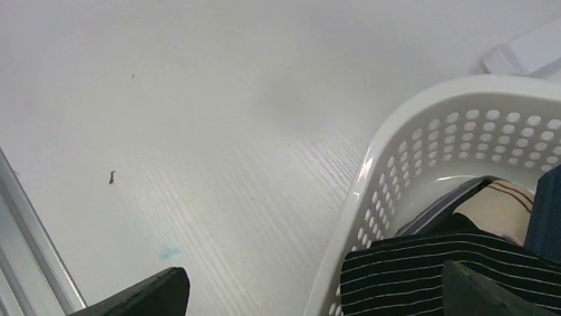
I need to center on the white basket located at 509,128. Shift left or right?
right

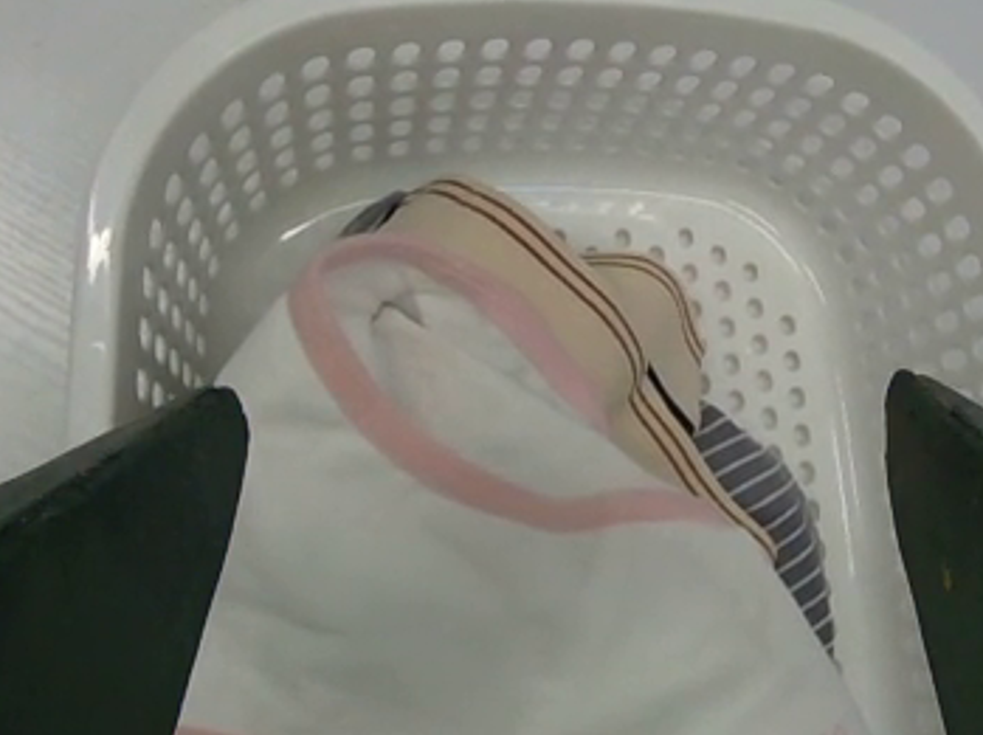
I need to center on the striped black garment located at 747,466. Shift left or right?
right

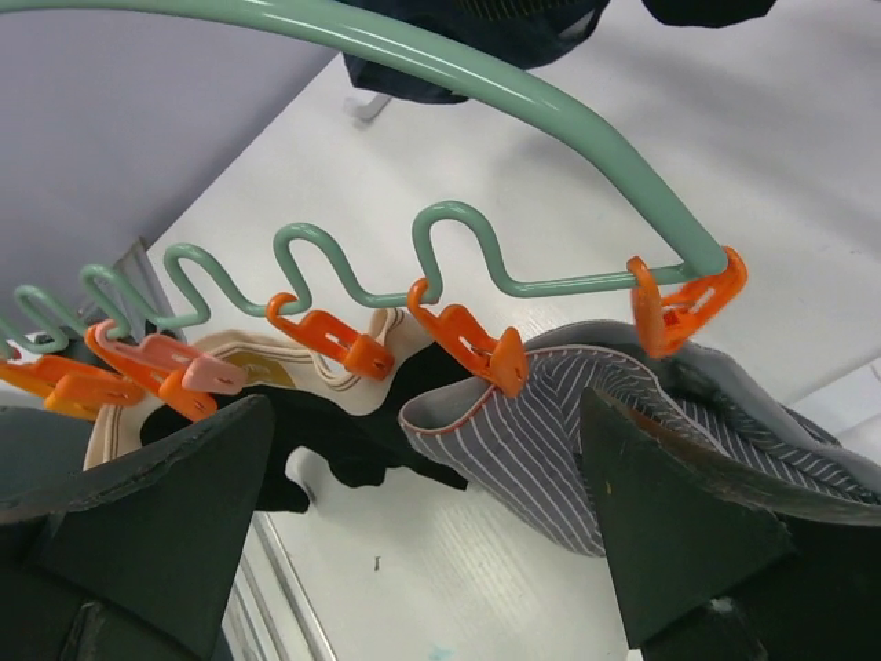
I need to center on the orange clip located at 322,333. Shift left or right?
left

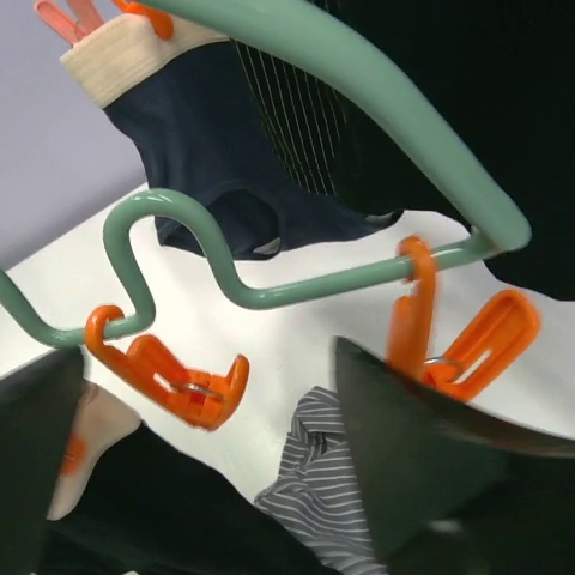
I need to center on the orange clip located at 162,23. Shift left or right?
left

